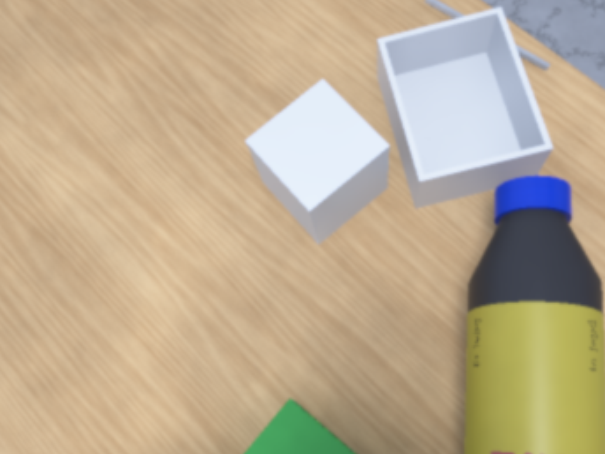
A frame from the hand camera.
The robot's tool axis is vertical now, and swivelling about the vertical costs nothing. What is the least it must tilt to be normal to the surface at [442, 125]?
0°
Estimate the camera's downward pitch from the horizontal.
69°
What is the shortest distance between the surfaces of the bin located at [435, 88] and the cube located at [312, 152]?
0.010 meters
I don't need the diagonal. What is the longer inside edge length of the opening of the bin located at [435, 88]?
0.066 meters
